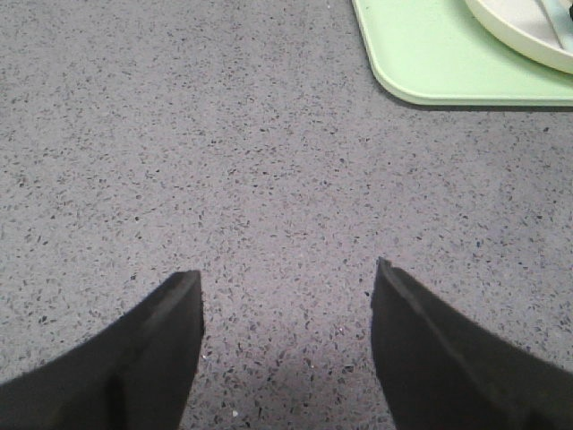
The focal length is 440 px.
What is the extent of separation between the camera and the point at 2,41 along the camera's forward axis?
0.296 meters

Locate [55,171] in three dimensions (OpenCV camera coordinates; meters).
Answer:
(-0.126, -0.013, 0.241)

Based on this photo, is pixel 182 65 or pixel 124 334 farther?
pixel 182 65

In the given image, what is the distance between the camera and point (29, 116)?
0.858 feet

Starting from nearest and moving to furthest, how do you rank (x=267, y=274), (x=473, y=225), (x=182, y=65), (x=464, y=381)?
(x=464, y=381) < (x=267, y=274) < (x=473, y=225) < (x=182, y=65)

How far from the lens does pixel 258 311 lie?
208 mm

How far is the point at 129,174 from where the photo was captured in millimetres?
245

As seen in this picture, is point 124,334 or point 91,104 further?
point 91,104

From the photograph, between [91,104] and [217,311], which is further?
[91,104]

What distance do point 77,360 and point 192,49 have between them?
0.272 meters

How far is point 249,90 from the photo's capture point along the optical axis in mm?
294

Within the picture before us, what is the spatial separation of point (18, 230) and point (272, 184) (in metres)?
0.131

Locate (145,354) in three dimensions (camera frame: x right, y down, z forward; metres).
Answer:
(-0.026, 0.029, 0.080)

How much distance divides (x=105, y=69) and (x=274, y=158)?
0.130 m

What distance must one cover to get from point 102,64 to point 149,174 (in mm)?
99

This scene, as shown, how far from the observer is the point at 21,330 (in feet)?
0.632

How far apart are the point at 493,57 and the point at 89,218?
0.308 meters

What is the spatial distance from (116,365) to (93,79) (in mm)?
254

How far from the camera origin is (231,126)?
274 mm

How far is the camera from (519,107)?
1.026ft

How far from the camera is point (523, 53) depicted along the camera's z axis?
330mm

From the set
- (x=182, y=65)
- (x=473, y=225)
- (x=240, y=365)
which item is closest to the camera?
(x=240, y=365)

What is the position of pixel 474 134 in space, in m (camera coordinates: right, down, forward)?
(0.124, -0.040, 0.292)
